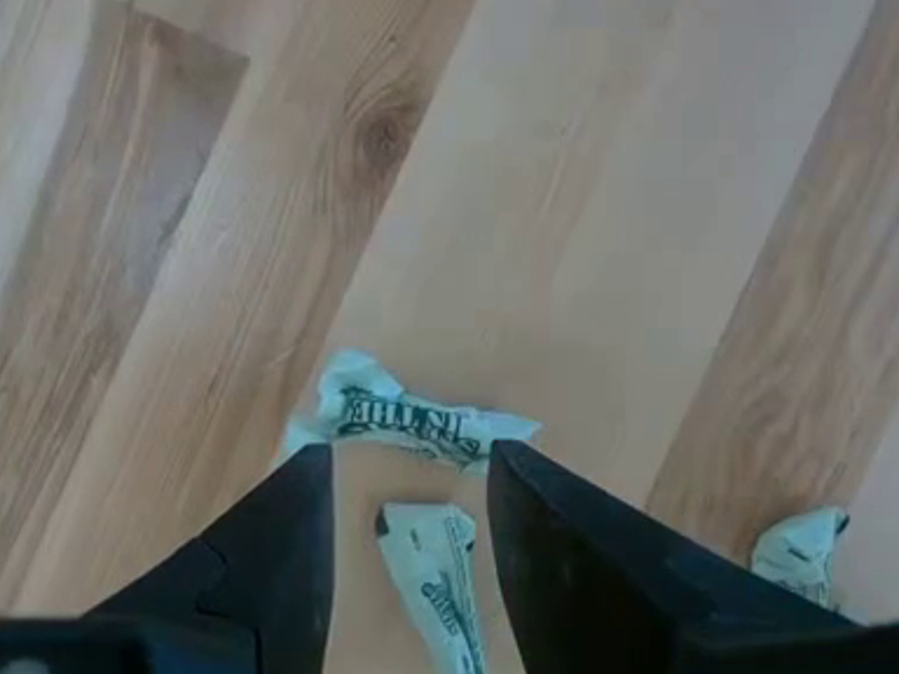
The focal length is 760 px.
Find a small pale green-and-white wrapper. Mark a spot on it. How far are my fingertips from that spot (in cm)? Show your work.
Where the fingertips would meet: at (419, 477), depth ≈ 11.0 cm
Small pale green-and-white wrapper: at (373, 410), depth ≈ 17.9 cm
Forward = object depth - fingertip depth = 17.9 - 11.0 = 6.9 cm
Right of the fingertips ≈ -0.4 cm
Down from the fingertips ≈ -0.4 cm
Straight-line distance = √(forward² + right² + down²) = √(6.9² + (-0.4)² + (-0.4)²) = 6.9 cm
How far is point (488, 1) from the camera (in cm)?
18.1
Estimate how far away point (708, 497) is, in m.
0.18
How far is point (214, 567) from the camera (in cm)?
6.8
